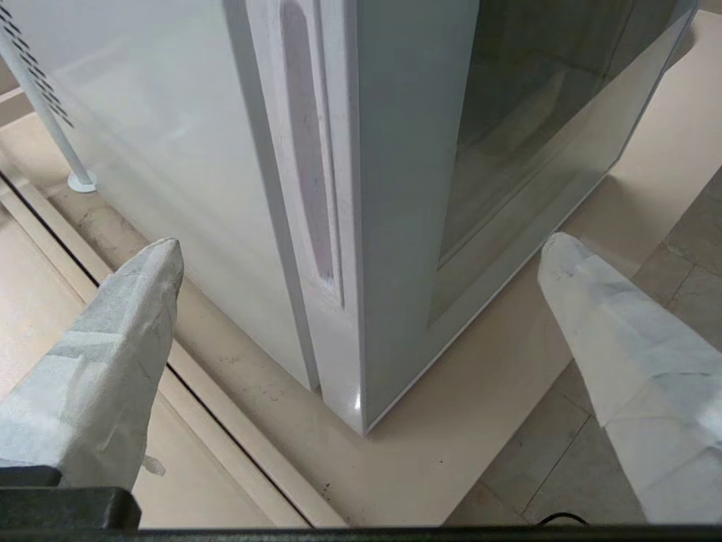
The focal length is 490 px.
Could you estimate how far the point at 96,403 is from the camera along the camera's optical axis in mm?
90

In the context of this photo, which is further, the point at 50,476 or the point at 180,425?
the point at 180,425

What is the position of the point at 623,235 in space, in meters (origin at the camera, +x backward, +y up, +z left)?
(-0.482, 0.033, -0.246)

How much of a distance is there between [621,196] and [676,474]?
0.48 metres

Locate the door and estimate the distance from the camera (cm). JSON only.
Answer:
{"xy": [404, 189], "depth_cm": 18.7}

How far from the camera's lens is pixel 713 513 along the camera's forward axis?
83mm

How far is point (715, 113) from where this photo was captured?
598 millimetres

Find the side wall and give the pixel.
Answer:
(164, 135)

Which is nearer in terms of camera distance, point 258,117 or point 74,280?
point 258,117

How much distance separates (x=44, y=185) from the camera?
1.787ft

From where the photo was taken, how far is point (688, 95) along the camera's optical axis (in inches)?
24.43

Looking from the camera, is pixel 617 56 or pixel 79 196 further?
pixel 79 196

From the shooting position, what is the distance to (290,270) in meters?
0.24

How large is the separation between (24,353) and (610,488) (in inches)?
50.14

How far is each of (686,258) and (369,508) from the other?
1686mm

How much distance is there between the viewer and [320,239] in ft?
0.64

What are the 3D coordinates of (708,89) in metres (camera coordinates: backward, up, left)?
(-0.626, 0.217, -0.416)

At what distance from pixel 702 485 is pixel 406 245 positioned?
14.4 cm

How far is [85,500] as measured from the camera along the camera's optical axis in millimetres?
68
